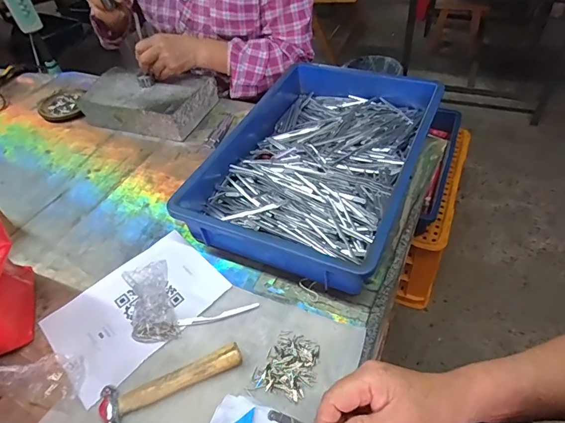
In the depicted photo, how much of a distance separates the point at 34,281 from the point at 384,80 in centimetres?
63.8

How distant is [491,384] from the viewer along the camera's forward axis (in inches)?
11.68

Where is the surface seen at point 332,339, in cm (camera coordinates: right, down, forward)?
(5.9, 15.1, 46.8)

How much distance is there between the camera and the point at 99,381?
450 mm

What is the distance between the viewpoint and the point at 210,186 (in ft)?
1.98

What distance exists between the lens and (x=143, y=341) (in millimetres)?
479

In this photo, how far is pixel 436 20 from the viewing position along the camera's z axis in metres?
1.91

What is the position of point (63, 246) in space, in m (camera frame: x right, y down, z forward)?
(-0.330, 0.052, 0.603)

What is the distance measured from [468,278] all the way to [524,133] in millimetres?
682

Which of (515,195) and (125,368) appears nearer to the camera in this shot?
(125,368)

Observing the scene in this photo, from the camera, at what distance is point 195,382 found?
434mm

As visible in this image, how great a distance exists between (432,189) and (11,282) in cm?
85.6

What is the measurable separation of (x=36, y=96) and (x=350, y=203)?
76.4 cm

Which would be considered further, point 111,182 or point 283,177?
point 111,182

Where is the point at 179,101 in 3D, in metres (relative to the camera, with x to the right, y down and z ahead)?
(-0.191, -0.206, 0.741)

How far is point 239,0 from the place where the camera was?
0.76 metres

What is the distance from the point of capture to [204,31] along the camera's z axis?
0.82m

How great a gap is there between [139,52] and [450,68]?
143.0cm

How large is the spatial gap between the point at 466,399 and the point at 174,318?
1.114 ft

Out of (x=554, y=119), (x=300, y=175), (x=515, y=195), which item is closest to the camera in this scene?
(x=300, y=175)

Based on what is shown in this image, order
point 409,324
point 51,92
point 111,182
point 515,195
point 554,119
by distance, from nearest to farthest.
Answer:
point 111,182
point 51,92
point 409,324
point 515,195
point 554,119

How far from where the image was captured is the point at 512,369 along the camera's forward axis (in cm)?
30.6
